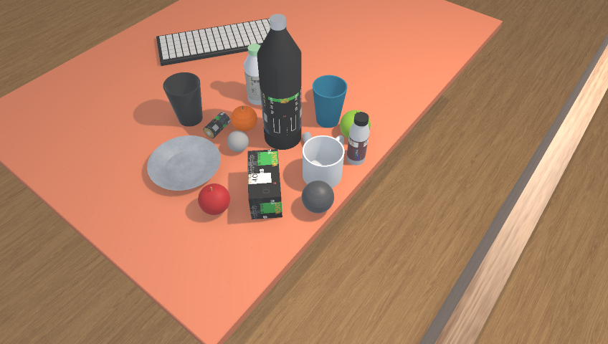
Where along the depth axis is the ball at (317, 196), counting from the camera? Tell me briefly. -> Close to 86.4 cm.
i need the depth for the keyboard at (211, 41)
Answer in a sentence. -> It's 126.2 cm away.
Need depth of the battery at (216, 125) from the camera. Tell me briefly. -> Close to 103.1 cm.
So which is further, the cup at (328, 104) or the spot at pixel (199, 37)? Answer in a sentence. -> The spot at pixel (199, 37) is the farther one.
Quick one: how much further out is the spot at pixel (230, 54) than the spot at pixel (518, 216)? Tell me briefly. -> 90.4 cm behind.
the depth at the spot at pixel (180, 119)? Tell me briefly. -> 105.3 cm.
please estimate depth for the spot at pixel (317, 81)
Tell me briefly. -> About 102.5 cm from the camera.
